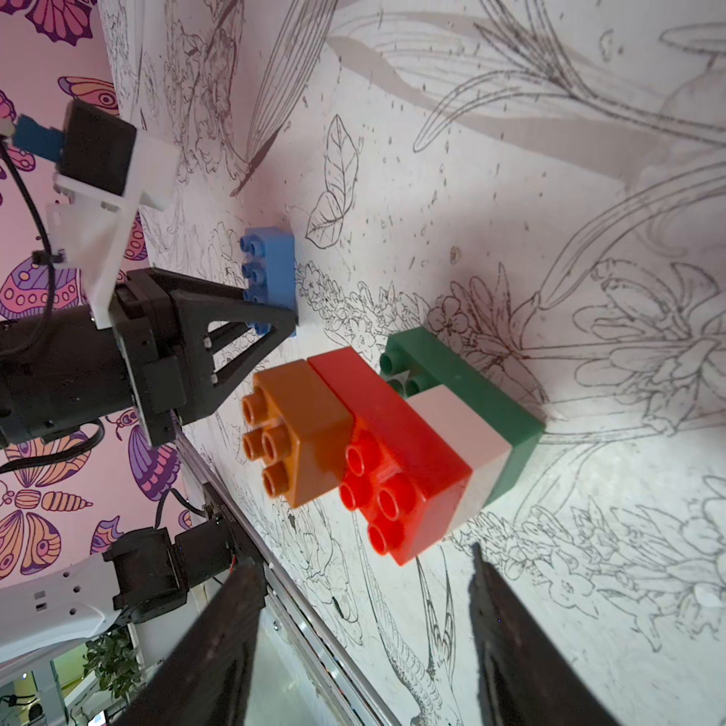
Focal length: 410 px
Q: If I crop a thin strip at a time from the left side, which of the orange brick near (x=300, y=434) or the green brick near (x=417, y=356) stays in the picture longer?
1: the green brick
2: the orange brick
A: 1
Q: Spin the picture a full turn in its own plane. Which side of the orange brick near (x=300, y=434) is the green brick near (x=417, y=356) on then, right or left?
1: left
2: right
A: 2
